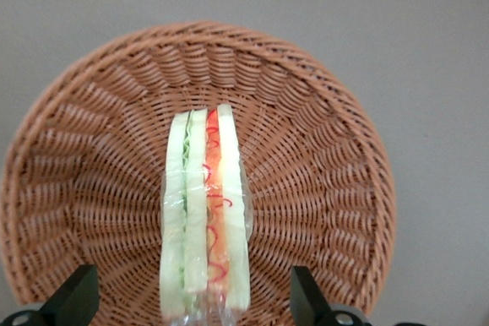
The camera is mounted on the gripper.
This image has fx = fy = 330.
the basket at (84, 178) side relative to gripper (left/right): Left.
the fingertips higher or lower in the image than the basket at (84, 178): Lower.
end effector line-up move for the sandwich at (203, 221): 0.002 meters right; 0.016 meters up.
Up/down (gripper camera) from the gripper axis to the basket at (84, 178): Up.
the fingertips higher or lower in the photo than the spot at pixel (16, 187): Lower.
